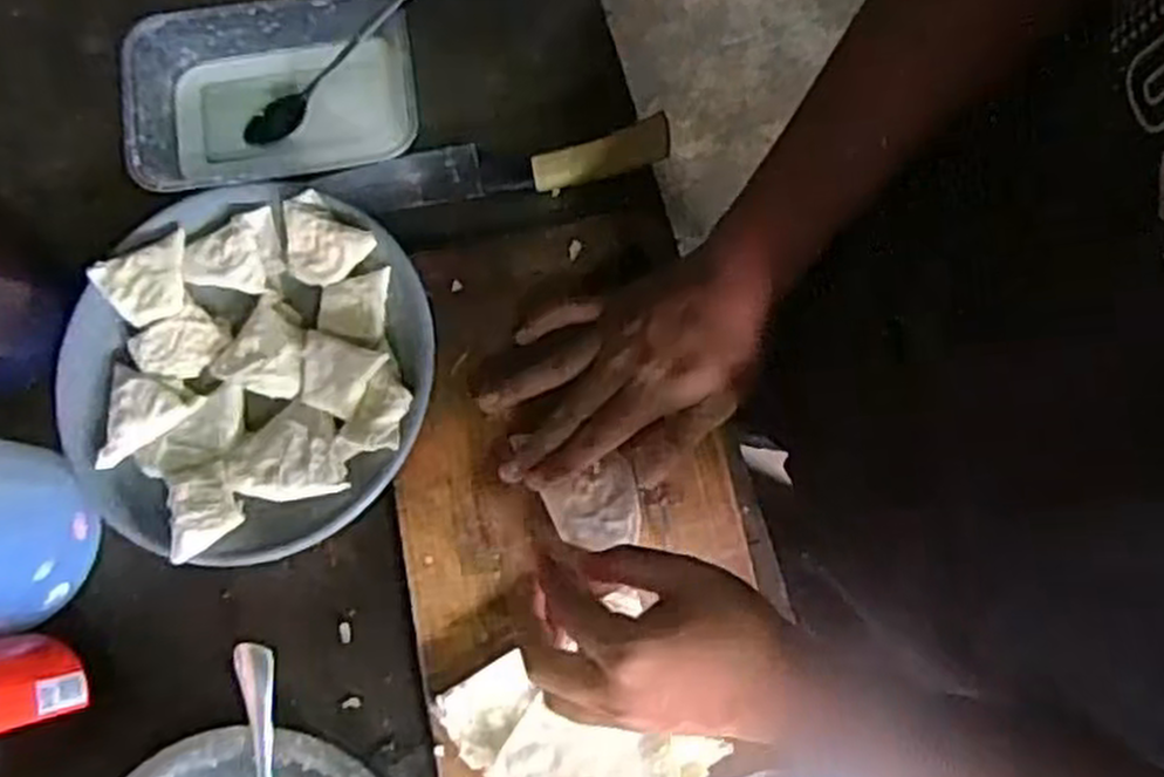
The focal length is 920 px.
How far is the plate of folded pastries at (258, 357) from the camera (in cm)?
53.1
